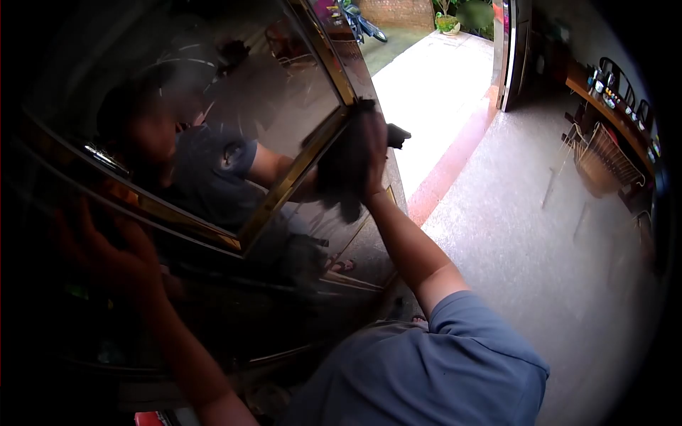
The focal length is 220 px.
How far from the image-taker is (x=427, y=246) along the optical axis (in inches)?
14.69

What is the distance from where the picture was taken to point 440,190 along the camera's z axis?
1.393 meters

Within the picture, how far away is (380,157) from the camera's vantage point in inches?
15.42

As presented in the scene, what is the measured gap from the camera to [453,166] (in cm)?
137.7

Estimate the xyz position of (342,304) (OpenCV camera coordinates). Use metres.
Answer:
(0.049, 0.450, 1.097)

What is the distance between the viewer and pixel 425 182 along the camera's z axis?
145.9cm

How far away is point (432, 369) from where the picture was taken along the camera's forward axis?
0.180 meters

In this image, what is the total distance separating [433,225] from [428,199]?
7.14 inches

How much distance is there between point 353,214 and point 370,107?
0.657ft

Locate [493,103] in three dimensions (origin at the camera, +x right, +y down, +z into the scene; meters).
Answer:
(1.383, -0.994, 1.308)

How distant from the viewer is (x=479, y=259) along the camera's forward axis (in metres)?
1.140

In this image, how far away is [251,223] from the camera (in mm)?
318

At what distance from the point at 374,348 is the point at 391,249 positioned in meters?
0.195

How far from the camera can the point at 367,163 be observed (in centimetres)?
37.3

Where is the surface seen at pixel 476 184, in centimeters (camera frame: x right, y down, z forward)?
(98.2, -23.8, 125.7)
